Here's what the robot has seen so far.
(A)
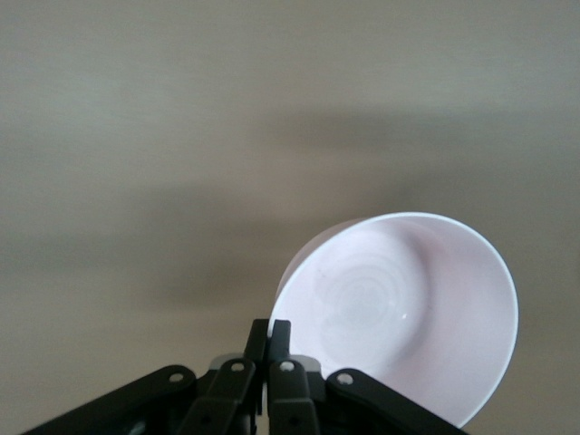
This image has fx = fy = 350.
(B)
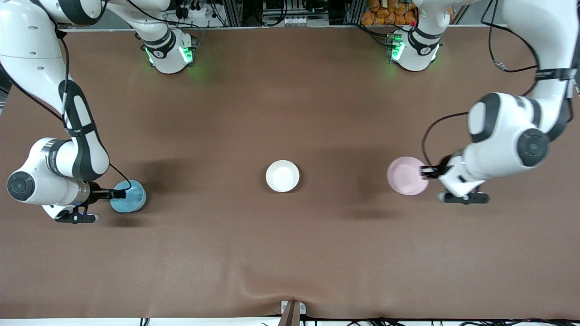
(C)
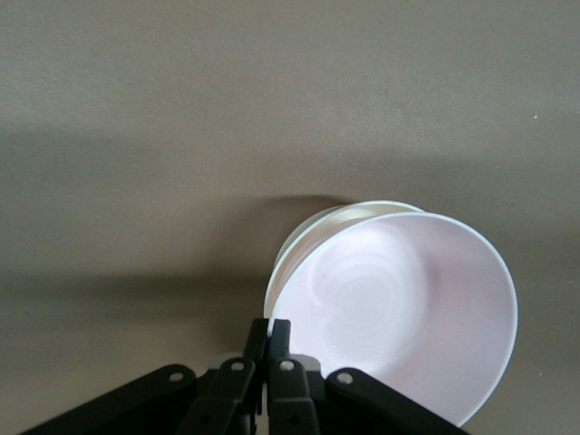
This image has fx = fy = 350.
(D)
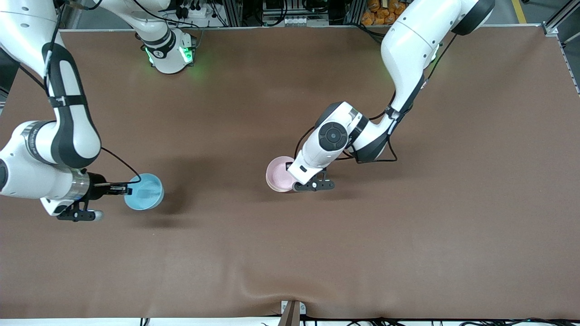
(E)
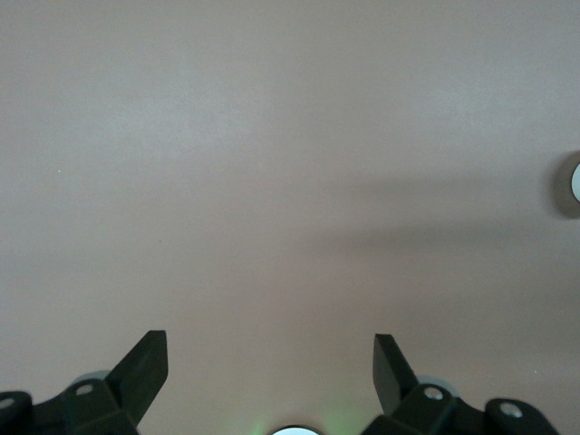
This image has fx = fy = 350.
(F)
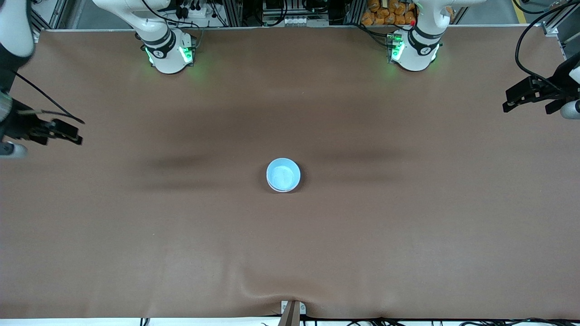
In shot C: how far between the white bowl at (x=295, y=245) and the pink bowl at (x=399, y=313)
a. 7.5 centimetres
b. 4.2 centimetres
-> a
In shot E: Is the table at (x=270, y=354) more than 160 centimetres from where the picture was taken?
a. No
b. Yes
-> a
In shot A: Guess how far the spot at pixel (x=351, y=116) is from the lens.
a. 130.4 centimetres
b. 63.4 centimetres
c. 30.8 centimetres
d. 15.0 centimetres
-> c
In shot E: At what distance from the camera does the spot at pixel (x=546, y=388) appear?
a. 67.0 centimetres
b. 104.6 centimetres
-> a
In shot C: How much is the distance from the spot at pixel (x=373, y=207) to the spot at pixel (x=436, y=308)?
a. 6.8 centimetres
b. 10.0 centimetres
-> a
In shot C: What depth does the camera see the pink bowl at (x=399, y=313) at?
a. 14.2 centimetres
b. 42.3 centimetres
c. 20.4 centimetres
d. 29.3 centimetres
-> c
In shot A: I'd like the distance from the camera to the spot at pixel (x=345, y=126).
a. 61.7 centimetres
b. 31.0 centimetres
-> b
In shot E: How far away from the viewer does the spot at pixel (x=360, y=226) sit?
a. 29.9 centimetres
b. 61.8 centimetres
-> b
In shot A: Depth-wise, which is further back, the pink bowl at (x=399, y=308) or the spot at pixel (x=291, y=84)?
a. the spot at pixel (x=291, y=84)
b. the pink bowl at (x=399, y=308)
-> a
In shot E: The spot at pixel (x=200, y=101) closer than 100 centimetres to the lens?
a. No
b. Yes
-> b
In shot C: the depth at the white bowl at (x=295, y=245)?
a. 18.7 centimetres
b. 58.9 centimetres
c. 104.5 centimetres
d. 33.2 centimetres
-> a
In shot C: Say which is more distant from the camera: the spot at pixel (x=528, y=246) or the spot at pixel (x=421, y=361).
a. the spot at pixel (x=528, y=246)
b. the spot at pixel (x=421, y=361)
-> a
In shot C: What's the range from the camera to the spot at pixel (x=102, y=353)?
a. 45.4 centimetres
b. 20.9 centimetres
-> b
